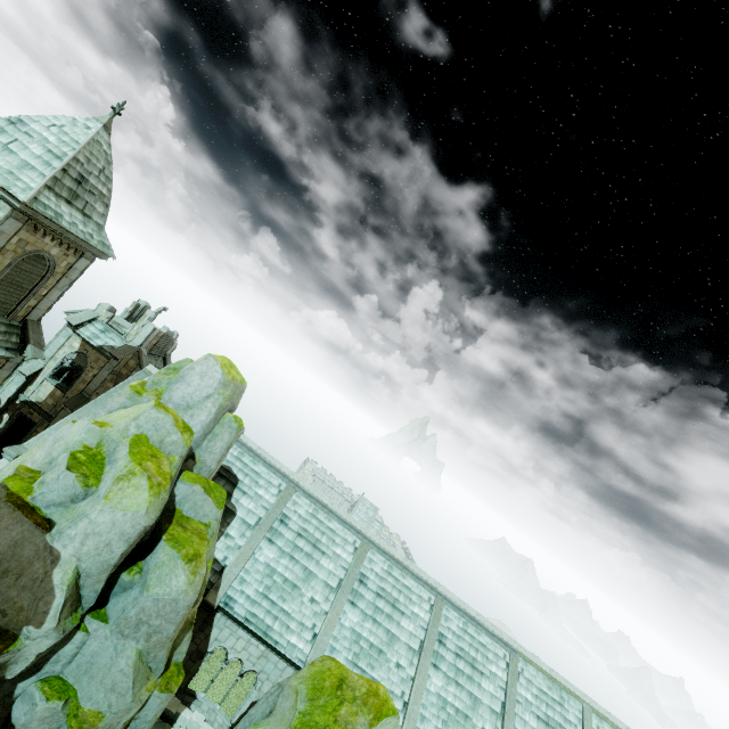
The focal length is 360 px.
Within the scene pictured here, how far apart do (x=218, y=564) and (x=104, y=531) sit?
12.1m

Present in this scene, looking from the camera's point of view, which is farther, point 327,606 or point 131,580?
point 327,606

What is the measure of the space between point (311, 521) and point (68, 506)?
50.5 ft

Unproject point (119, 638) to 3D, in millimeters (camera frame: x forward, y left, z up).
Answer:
(9867, 6645, -7416)

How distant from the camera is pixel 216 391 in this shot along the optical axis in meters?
14.2

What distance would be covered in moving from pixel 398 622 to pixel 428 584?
308 cm

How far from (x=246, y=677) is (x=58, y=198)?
118ft

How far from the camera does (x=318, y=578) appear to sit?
21141 mm

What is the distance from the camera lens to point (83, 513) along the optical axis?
30.0ft

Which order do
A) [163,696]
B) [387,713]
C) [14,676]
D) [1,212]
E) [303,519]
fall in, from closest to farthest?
[14,676]
[387,713]
[163,696]
[1,212]
[303,519]

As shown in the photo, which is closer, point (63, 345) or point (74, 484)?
point (74, 484)

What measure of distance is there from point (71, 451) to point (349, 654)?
58.4 feet

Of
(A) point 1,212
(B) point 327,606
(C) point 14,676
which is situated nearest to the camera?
(C) point 14,676

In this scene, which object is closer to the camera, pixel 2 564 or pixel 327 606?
pixel 2 564

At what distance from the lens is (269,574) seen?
793 inches

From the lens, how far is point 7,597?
27.8 feet

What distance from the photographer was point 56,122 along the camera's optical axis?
54.3 feet

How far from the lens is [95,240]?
1838 cm

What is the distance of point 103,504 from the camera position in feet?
30.2

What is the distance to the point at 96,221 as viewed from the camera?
18.6 meters

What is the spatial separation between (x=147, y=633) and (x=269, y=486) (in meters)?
12.9

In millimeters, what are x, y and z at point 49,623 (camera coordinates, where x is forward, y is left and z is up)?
(8711, 7527, -6193)

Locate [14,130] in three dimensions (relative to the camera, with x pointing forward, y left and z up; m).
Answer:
(15.71, 15.10, 10.09)
